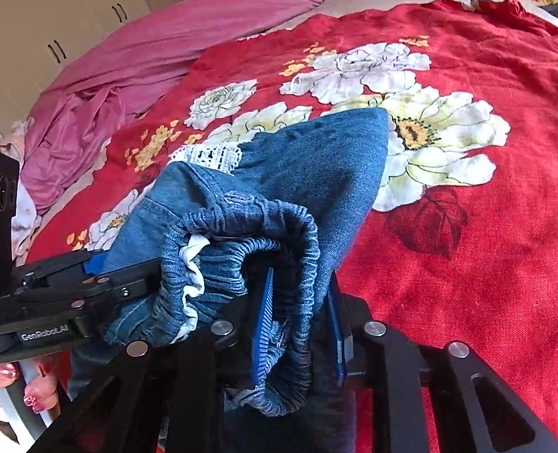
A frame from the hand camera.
Range to point (74, 330), in centimeters?
Answer: 9.4 centimetres.
Estimate how far from the lens the gathered elastic waistband seen at (295, 235) is. (Unit: centimeters)
Answer: 11.0 centimetres.
What is the range offset of the pants seen at (336, 161) behind point (163, 309), in centimeters?
Answer: 3.2 centimetres.
How far apart, point to point, are the pants seen at (336, 161) and the gathered elastic waistband seen at (295, 235), in centimeters?
Answer: 5.6 centimetres.
